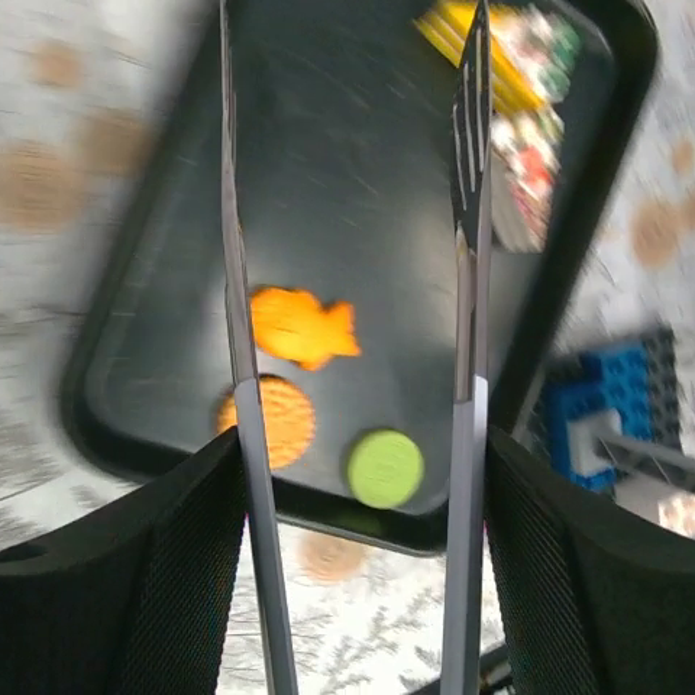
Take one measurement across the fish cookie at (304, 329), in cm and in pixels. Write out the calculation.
Actual size ≈ 3.7 cm
Edges: (301, 366), (309, 292)
Size in the image = √((309 − 301)² + (366 − 292)²) = 74 px
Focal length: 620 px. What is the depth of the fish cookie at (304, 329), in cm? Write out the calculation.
Depth = focal length × actual size ÷ size in the image = 620 × 3.7 ÷ 74 = 31.0 cm
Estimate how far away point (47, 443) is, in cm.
28.7
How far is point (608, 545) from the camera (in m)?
0.075
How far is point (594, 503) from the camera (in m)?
0.095
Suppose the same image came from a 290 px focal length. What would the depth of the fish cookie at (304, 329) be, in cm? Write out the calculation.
Depth = focal length × actual size ÷ size in the image = 290 × 3.7 ÷ 74 = 14.5 cm
